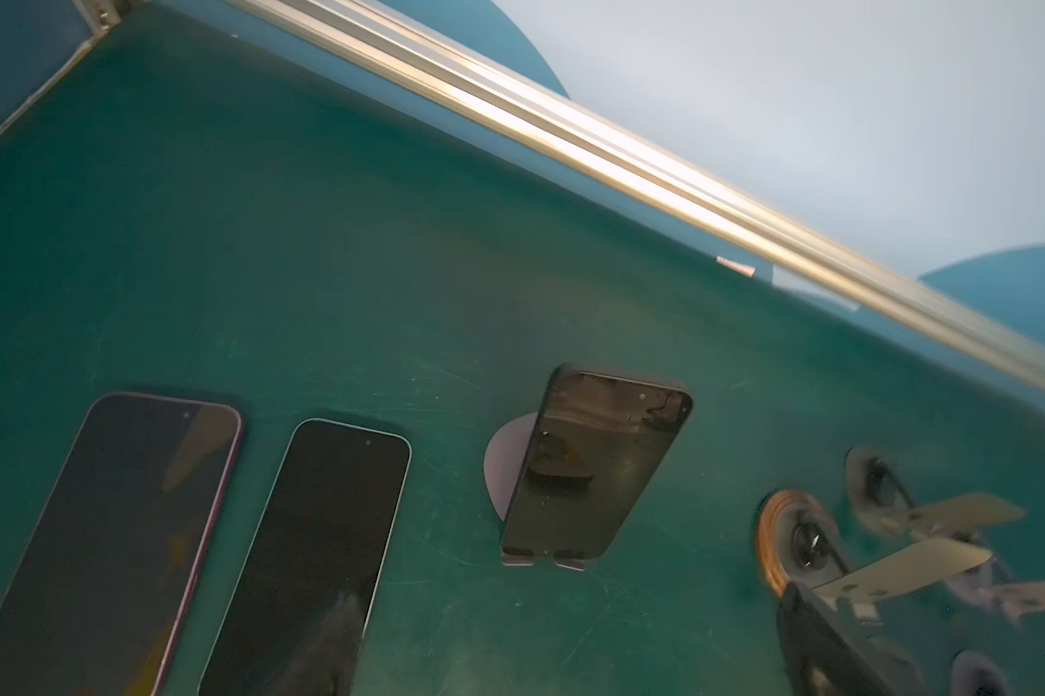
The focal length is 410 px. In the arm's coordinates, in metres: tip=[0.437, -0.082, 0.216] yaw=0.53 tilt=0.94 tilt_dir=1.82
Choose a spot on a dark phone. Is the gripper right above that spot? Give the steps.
Dark phone: at (95, 597)
Going straight down, the gripper lands at: (454, 580)
Error right in the picture ≈ -0.175 m
Error up in the picture ≈ -0.004 m
Picture right, in the arm's axes = (cos(yaw), sin(yaw)) = (cos(0.53), sin(0.53)) = (0.863, 0.506)
Picture up, in the arm's axes = (-sin(yaw), cos(yaw)) = (-0.506, 0.863)
Move = error right · picture right + error up · picture up = -0.175 · (0.863, 0.506) + (-0.004) · (-0.506, 0.863) = (-0.149, -0.092) m
Goal = tip + move = (0.437, -0.082) + (-0.149, -0.092) = (0.288, -0.174) m
Length of the move = √((-0.149)² + (-0.092)²) = 0.175 m
Lined up (within 0.02 m)? 0.175 ≥ 0.02, so no
